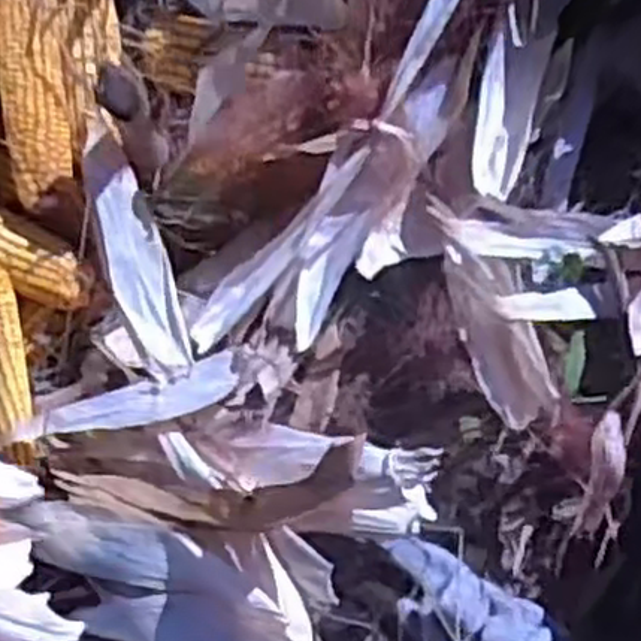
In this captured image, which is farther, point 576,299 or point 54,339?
point 54,339

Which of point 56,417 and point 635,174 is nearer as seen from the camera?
point 56,417

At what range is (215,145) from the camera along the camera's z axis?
760 mm

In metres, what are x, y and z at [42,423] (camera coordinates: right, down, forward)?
(-0.196, 0.072, 0.722)

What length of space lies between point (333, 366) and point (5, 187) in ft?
0.900

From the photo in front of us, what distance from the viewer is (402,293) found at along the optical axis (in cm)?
75.1

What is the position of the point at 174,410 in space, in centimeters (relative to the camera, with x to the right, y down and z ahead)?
(-10.3, 6.3, 72.8)

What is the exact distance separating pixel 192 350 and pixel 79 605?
20.2 centimetres

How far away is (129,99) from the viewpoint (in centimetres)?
67.1

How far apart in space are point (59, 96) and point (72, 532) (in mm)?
310

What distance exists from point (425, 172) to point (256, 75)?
14.2cm

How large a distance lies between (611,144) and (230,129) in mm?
275

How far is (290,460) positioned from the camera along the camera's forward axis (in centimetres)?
70.7

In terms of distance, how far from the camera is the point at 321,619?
0.699 meters

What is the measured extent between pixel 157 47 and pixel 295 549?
38.5 cm

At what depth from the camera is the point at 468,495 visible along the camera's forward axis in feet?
2.396

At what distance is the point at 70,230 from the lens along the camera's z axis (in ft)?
2.449

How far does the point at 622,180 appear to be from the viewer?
796 mm

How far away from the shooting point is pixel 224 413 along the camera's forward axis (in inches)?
28.82

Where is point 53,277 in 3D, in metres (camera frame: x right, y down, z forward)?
(-0.191, -0.031, 0.744)
